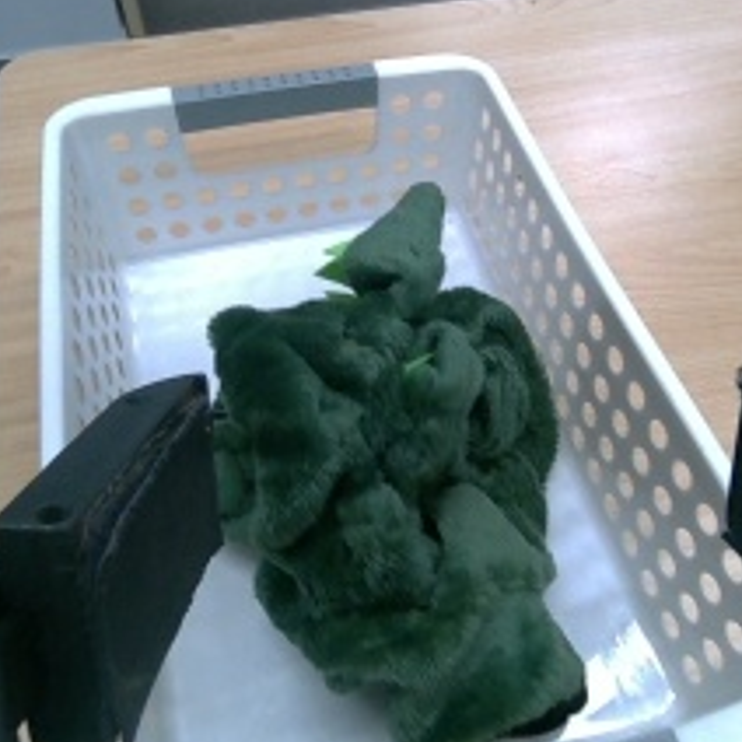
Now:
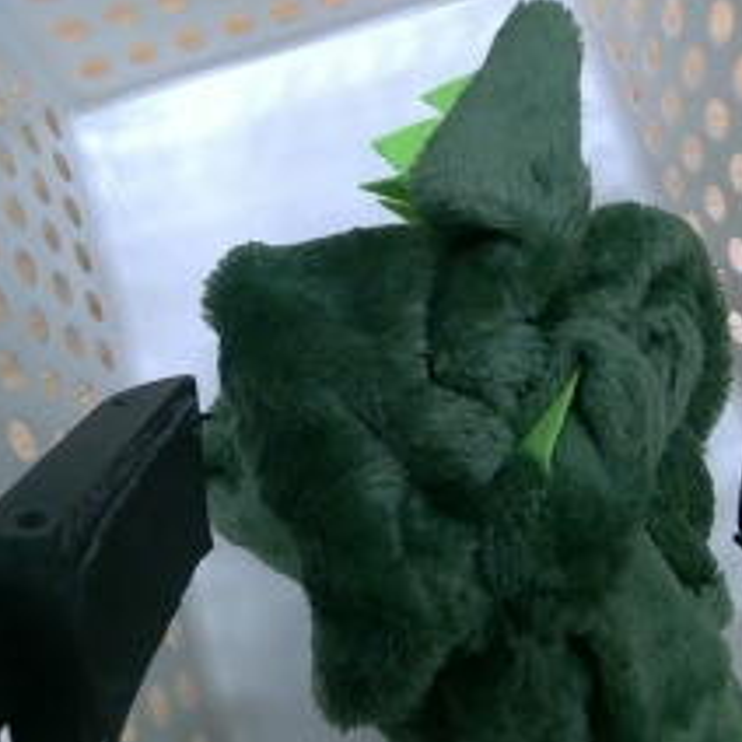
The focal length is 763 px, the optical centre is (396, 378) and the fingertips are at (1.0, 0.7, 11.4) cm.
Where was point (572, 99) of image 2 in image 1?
[435, 219]
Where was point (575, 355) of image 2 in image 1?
[431, 338]
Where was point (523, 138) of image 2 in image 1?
[407, 234]
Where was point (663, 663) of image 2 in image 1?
[489, 550]
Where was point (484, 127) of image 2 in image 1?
[387, 230]
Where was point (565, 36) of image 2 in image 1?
[435, 194]
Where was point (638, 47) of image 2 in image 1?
[498, 240]
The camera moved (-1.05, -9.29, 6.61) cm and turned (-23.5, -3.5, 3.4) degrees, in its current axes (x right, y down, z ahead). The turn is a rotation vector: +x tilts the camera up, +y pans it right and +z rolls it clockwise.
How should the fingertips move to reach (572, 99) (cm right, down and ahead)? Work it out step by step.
In image 1: (435, 219)
Lens distortion: small
Corrected for the turn = (435, 219) rotated by (23.5, 3.5, -3.4) degrees = (473, -168)
Disparity in y = -168 - 99 = -267 px
Pixels from centre = -168 - 378 = -546 px
Depth = (focal length * move down - pixels from centre * move ahead) / disparity = (763 * (-9.29) - (-546) * 6.61) / (-267) = (-7088.27 - (-3609.06)) / (-267) = -3479.21 / (-267) = 13.0 cm
Right of the camera = (x - centre x) * depth / focal length = (572 - 396) * 13.0 / 763 = 3.0 cm
Down from the camera = (y - centre y) * depth / focal length = (99 - 378) * 13.0 / 763 = -4.8 cm
From the fingertips = (right, down, depth) - fingertips = (3.0, -4.8, 13.0) - (1.0, 0.7, 11.4) = (2.0, -5.5, 1.6) cm
Between the fingers? no
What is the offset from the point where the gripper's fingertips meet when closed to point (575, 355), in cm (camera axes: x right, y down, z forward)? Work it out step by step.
In image 1: (431, 338)
Lens distortion: small
Corrected for the turn = (431, 338) rotated by (23.5, 3.5, -3.4) degrees = (473, -7)
Disparity in y = -7 - 355 = -362 px
Pixels from centre = -7 - 378 = -385 px
Depth = (focal length * move down - pixels from centre * move ahead) / disparity = (763 * (-9.29) - (-385) * 6.61) / (-362) = (-7088.27 - (-2544.85)) / (-362) = -4543.42 / (-362) = 12.6 cm
Right of the camera = (x - centre x) * depth / focal length = (575 - 396) * 12.6 / 763 = 3.0 cm
Down from the camera = (y - centre y) * depth / focal length = (355 - 378) * 12.6 / 763 = -0.4 cm
From the fingertips = (right, down, depth) - fingertips = (3.0, -0.4, 12.6) - (1.0, 0.7, 11.4) = (2.0, -1.1, 1.2) cm
Between the fingers? no
